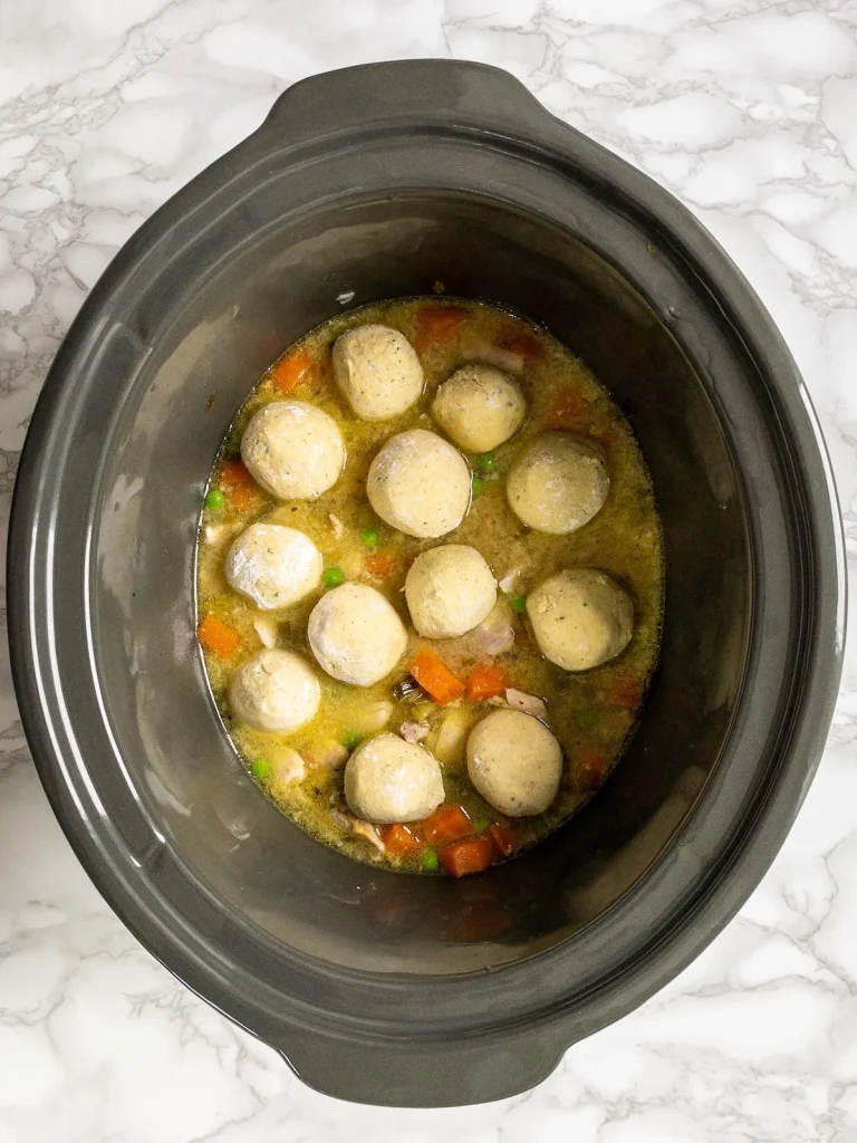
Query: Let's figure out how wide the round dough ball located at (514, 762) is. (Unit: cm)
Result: 4.4
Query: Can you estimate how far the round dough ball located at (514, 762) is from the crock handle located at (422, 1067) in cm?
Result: 13.3
